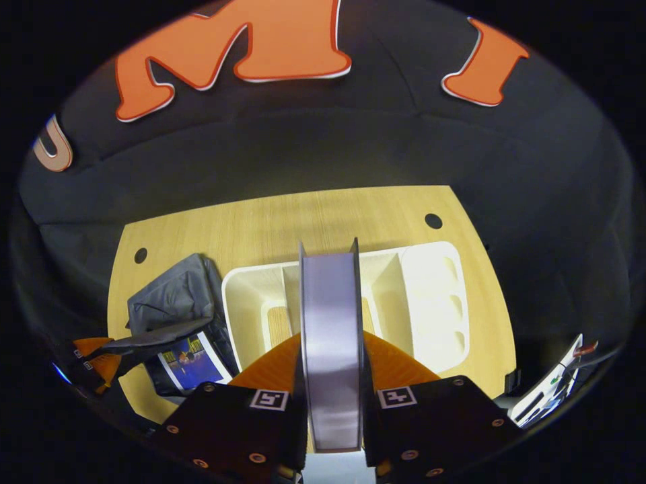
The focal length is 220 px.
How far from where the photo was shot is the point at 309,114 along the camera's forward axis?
31.9cm

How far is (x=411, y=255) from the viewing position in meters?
0.290

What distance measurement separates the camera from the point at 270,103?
279 millimetres

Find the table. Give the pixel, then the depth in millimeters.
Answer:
(433, 220), 533 millimeters

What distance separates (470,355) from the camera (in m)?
0.346

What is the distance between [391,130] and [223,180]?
399 mm

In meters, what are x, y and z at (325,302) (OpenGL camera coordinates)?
(0.001, -0.041, -0.124)

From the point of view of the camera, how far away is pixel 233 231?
0.531m

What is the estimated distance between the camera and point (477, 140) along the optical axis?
1.198 ft

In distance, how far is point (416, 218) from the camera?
1.767 feet

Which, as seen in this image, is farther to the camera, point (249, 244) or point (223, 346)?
point (249, 244)

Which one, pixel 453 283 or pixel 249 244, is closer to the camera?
pixel 453 283

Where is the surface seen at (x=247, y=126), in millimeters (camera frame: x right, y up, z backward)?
(-135, 238, -321)

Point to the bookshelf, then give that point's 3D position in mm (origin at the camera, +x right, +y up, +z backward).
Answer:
(424, 296), at (146, -87, -276)

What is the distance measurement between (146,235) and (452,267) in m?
0.811

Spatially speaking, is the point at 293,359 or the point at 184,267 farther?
the point at 184,267

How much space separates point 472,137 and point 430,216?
277 millimetres

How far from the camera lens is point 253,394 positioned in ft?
0.206

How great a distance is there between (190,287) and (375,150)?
0.529m

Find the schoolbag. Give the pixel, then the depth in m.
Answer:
(172, 296), 0.376 m
